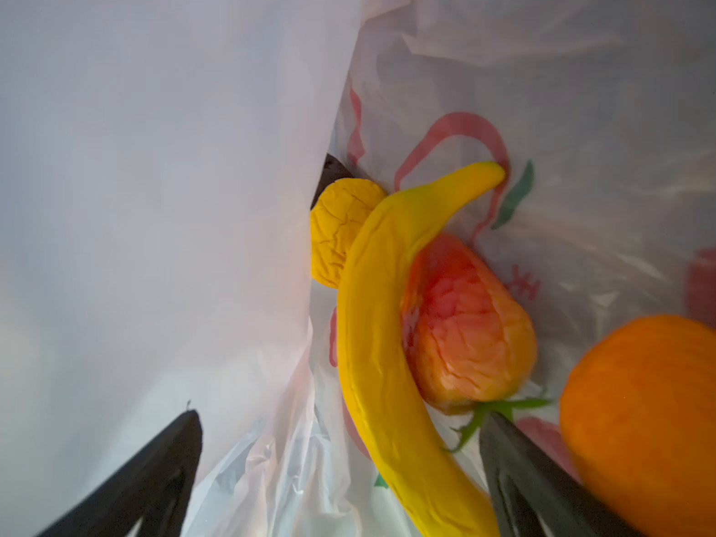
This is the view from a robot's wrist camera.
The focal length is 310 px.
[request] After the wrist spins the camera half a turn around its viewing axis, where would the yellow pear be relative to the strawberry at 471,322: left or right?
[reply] right
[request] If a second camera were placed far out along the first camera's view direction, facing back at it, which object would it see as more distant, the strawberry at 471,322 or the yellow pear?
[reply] the strawberry
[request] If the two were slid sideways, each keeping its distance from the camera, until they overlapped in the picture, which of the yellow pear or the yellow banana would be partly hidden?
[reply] the yellow pear
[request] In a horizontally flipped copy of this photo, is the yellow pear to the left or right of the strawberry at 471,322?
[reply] right
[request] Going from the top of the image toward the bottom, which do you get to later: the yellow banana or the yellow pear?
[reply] the yellow banana
